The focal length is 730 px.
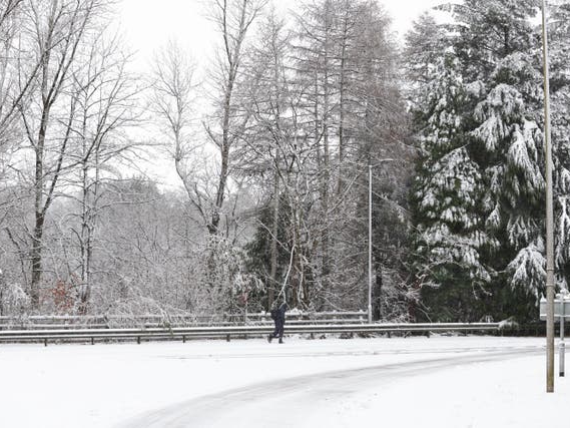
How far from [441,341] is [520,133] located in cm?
1164

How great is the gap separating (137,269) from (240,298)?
5.09 meters

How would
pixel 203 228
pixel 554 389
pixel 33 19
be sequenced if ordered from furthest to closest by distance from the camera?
pixel 203 228, pixel 33 19, pixel 554 389

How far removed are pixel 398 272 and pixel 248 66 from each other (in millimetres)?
13581

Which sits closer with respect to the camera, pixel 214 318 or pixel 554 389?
pixel 554 389

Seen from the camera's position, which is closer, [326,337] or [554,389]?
[554,389]

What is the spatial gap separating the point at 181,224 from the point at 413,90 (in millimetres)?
17715

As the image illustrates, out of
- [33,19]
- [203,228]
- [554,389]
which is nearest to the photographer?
[554,389]

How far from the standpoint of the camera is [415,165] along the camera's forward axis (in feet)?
129

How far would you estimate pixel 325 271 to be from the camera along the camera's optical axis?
1487 inches

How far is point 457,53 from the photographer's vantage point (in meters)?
41.5

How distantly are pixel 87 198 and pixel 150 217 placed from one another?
92.9 feet

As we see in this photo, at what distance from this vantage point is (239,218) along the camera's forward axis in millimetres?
39312

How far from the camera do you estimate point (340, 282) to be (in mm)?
38188

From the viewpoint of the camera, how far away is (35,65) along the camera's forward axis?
33164 millimetres

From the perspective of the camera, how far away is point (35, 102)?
3476 centimetres

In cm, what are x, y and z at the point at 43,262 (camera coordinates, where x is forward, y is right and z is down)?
(3467, -1137, 227)

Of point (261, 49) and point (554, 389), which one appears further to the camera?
point (261, 49)

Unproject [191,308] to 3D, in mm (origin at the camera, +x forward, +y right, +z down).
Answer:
(35023, -4444, 4493)

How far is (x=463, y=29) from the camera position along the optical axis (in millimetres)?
41167

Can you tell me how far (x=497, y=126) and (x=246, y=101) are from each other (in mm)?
12865

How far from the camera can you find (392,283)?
4012 cm

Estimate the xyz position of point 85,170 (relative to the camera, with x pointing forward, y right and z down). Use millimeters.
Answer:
(34674, -9399, -2031)
